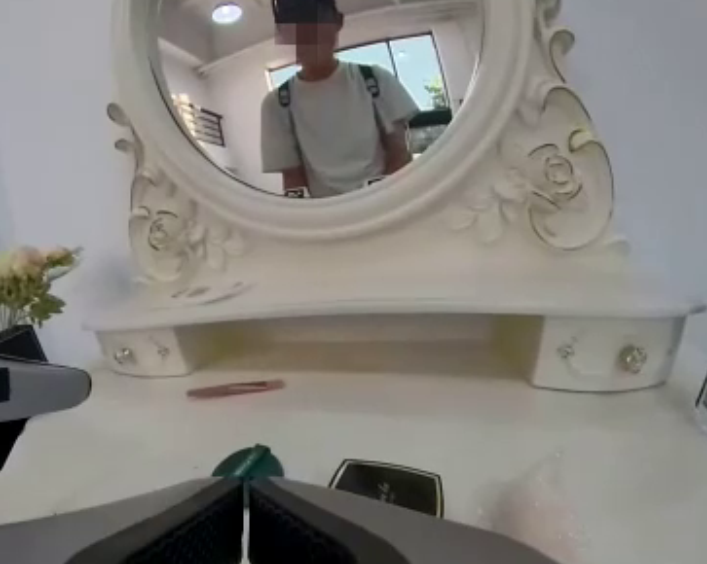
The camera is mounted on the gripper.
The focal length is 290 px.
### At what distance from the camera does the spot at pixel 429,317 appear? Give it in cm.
37.8

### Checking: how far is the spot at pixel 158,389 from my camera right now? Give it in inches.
11.4

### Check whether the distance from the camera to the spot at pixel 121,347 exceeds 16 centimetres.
yep

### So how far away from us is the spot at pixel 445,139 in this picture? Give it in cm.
32.2

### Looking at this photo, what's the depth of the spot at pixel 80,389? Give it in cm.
11.5

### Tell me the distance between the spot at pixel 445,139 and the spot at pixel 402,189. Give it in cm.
7.2

